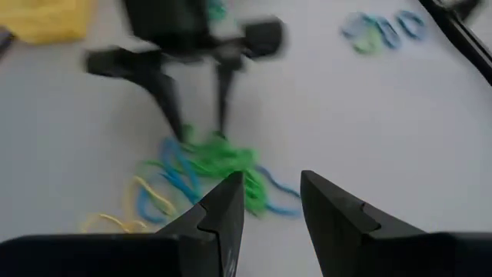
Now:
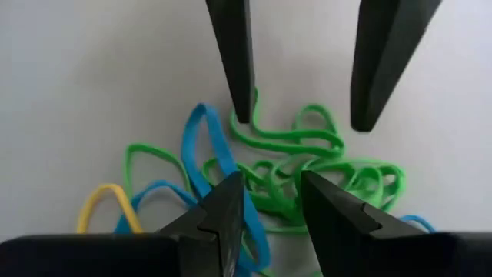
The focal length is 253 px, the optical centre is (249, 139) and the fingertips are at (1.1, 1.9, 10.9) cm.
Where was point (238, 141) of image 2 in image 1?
[185, 151]
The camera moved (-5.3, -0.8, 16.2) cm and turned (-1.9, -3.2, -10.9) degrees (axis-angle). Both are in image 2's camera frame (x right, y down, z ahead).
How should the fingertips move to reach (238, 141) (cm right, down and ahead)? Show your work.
In image 1: (185, 151)
Lens distortion: small
Without the rotation = (185, 151) rotated by (1.9, 3.2, 10.9) degrees = (199, 132)
Shift in x = 199 - 238 = -39 px
Pixels from centre = 199 - 249 = -50 px
Depth = (focal length × move right - pixels from centre × move ahead) / shift = (253 × (-5.3) - (-50) × 16.2) / (-39) = (-1340.9 - (-810)) / (-39) = -530.9 / (-39) = 13.6 cm
Right of the camera = (x - centre x) × depth / focal length = (238 - 249) × 13.6 / 253 = -0.6 cm
Down from the camera = (y - centre y) × depth / focal length = (141 - 139) × 13.6 / 253 = 0.1 cm
Offset = (right, down, depth) - fingertips = (-0.6, 0.1, 13.6) - (1.1, 1.9, 10.9) = (-1.7, -1.8, 2.7) cm
If I closed now, would that point be between the fingertips? no
